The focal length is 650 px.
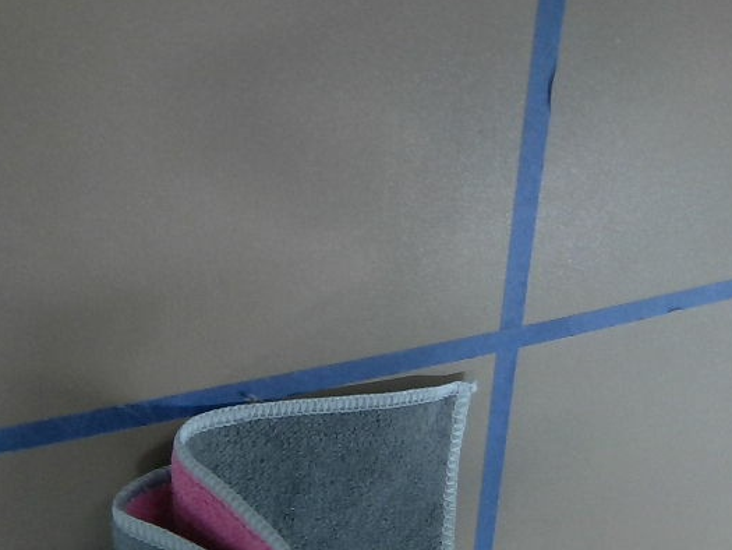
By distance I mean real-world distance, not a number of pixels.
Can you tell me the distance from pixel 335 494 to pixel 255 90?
15.0 centimetres

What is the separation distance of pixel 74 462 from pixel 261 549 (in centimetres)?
7.5

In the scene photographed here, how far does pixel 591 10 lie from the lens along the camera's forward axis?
21.3 cm

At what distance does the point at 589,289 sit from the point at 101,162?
187 millimetres

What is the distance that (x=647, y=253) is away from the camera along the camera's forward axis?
0.266m

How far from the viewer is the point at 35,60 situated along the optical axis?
161 millimetres

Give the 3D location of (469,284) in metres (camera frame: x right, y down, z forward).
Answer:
(0.038, 0.003, 0.239)

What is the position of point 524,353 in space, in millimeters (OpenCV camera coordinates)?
(64, 32, 263)

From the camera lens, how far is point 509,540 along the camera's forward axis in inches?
12.22

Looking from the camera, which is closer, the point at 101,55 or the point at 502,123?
the point at 101,55

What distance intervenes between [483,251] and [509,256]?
0.039 ft

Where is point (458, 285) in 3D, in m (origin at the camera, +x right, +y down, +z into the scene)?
(0.034, 0.004, 0.237)

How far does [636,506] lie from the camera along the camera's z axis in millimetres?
337

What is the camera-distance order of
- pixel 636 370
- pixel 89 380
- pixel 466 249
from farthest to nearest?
pixel 636 370 → pixel 466 249 → pixel 89 380

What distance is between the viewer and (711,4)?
9.03 inches

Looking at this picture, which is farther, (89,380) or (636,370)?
(636,370)

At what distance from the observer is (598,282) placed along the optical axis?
10.34 inches

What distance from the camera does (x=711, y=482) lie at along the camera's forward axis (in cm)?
35.4

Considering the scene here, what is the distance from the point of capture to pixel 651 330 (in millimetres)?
286

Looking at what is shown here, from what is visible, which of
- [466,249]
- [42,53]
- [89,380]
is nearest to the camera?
[42,53]

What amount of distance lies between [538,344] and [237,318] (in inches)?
4.93

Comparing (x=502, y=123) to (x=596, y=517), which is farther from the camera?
(x=596, y=517)

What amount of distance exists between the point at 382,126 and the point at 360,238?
0.037 m
